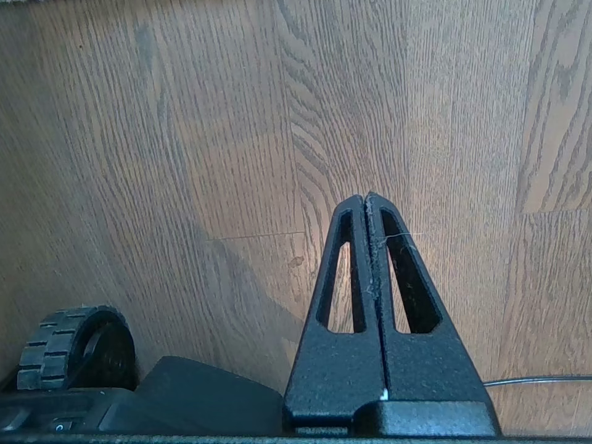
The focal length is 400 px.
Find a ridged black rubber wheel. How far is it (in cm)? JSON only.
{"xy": [52, 353], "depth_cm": 41.8}
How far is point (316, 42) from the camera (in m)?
0.391
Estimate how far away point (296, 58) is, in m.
0.398
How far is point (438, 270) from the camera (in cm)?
49.0
